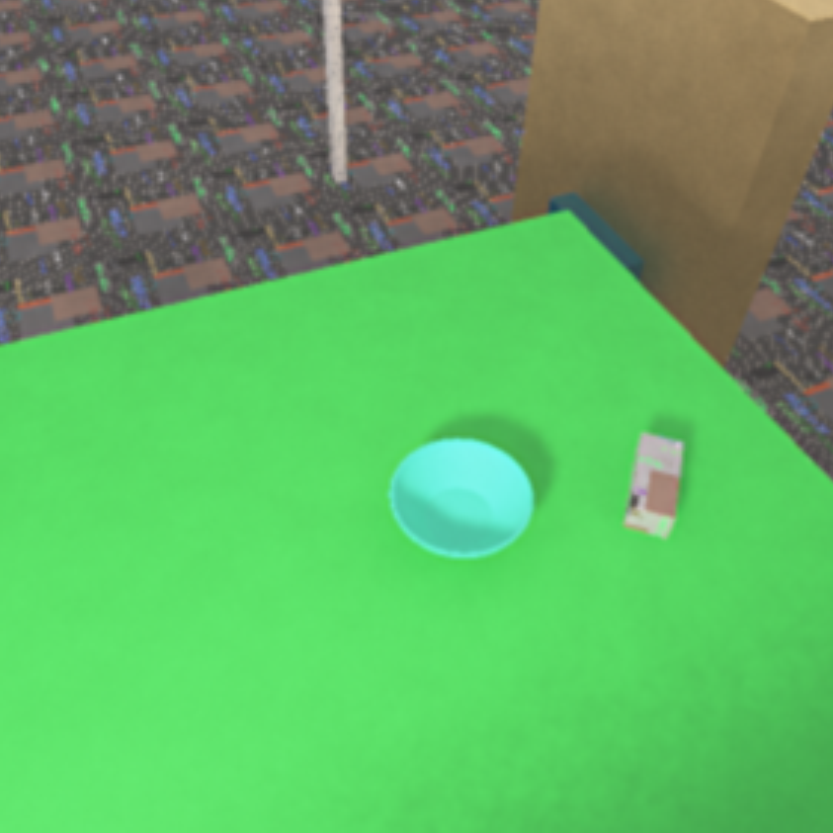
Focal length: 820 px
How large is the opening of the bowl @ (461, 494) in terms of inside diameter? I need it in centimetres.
12.7 centimetres
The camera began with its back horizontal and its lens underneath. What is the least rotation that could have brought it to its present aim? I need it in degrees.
42°
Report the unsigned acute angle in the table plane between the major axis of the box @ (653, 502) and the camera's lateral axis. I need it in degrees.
72°
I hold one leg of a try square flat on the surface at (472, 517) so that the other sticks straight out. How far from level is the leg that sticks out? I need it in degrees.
90°
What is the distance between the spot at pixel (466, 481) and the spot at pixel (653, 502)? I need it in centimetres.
17.8 centimetres
